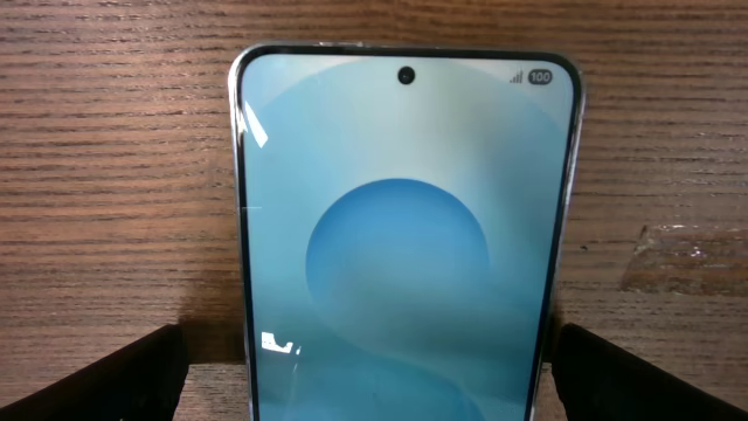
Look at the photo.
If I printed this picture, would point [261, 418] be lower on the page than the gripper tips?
yes
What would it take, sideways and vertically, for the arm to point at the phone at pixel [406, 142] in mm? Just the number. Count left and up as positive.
(-8, 49)
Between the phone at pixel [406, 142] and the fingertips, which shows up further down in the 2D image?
the fingertips
